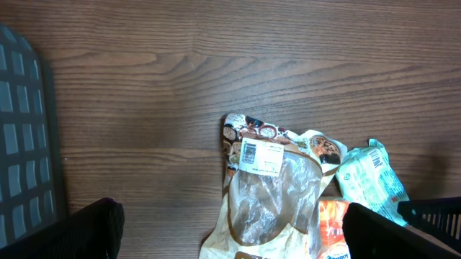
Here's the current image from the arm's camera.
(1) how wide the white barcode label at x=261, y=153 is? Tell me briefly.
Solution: Maybe 49 millimeters.
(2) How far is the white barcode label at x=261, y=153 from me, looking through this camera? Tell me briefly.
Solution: The white barcode label at x=261, y=153 sits about 270 millimeters away.
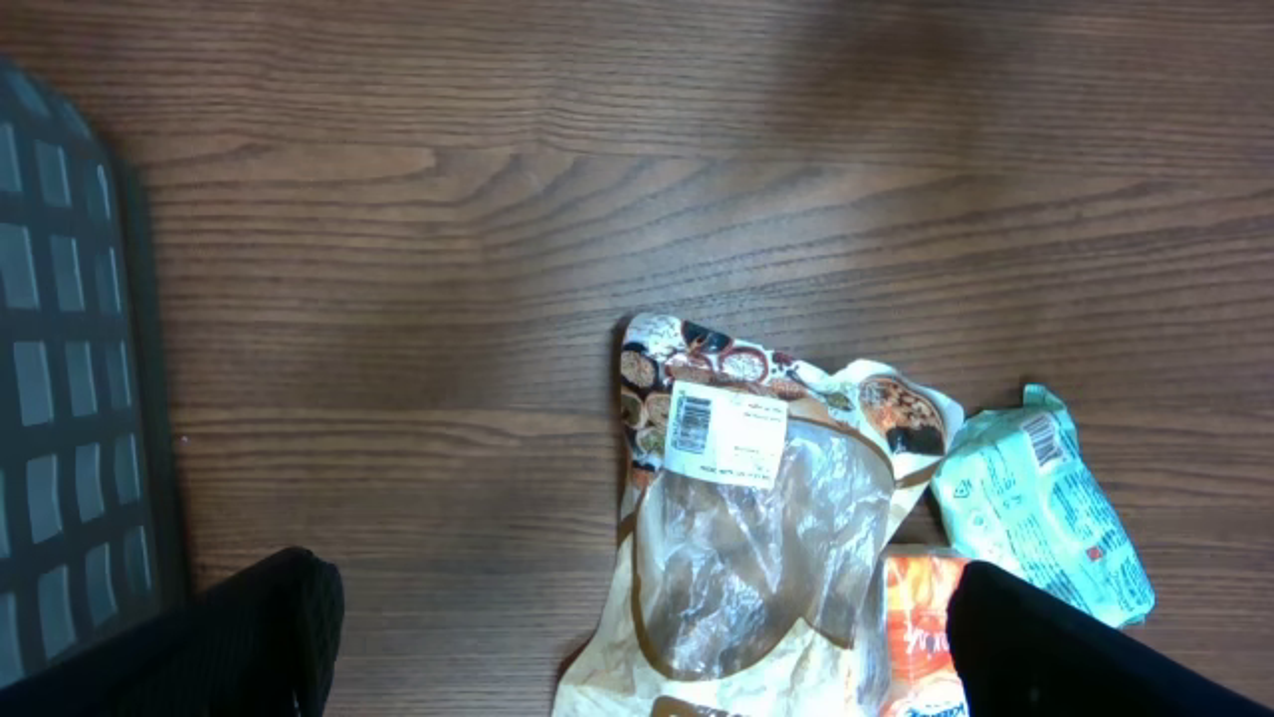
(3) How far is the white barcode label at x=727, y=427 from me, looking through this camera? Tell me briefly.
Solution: The white barcode label at x=727, y=427 sits about 270 millimeters away.
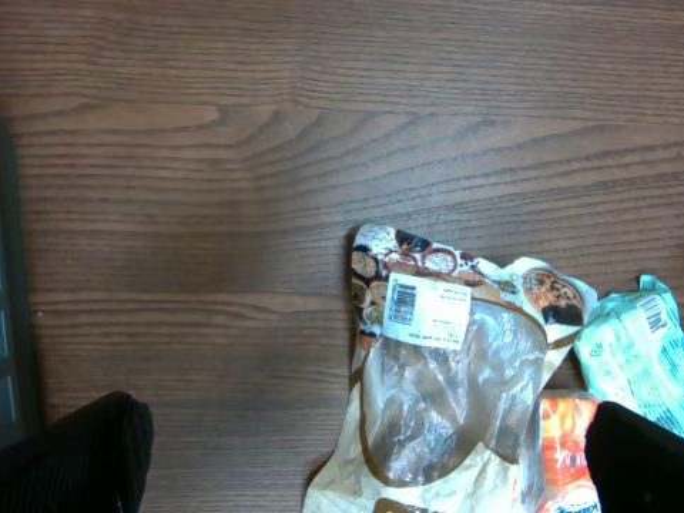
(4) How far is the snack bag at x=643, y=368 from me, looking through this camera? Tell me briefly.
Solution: The snack bag at x=643, y=368 sits about 313 millimeters away.
